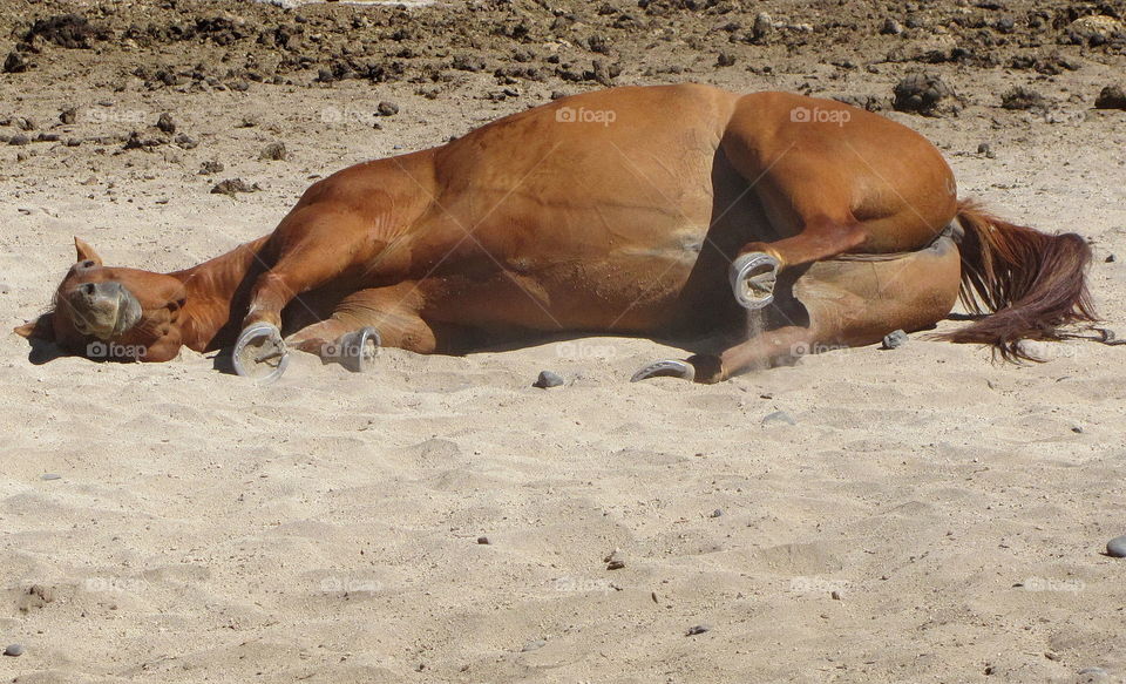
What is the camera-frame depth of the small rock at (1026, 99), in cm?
1875.0
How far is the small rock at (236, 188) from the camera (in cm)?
1510.9
